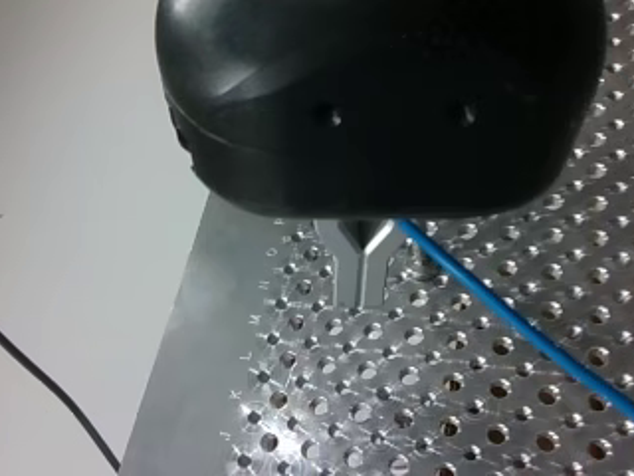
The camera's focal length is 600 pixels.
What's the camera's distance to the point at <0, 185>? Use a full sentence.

In camera coordinates, the point at <0, 185> has a depth of 16.0 inches.

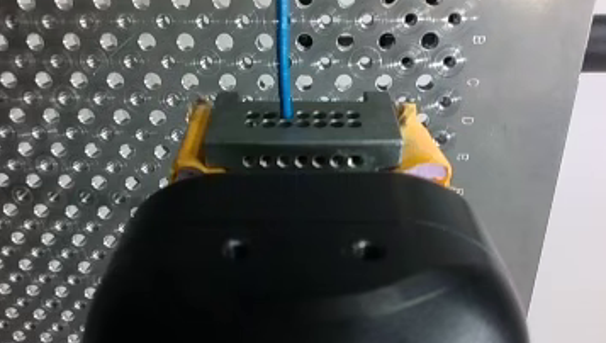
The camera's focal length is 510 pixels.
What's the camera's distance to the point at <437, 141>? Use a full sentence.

In camera coordinates, the point at <437, 141> has a depth of 10.6 inches.

